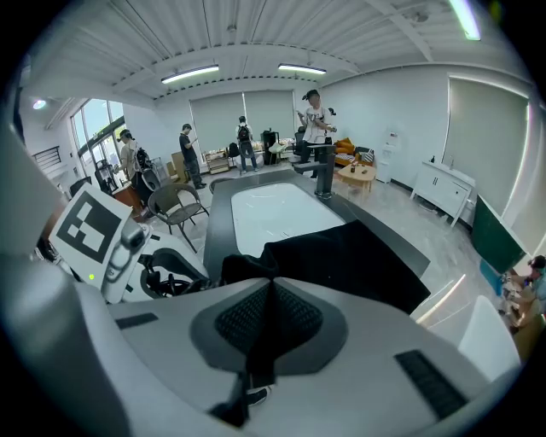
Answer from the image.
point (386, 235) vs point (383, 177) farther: Point (383, 177).
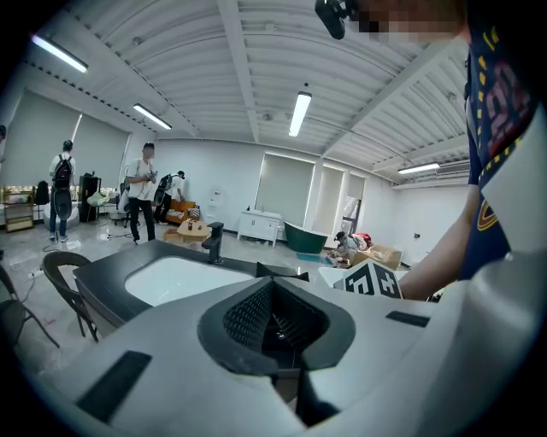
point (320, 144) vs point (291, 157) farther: Point (291, 157).
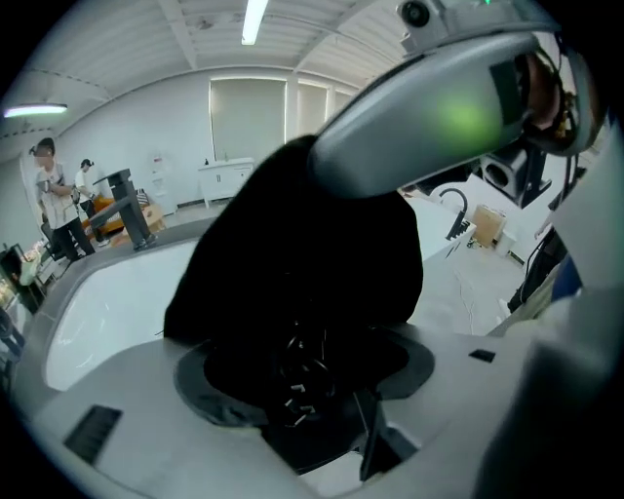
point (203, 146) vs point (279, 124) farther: Point (279, 124).
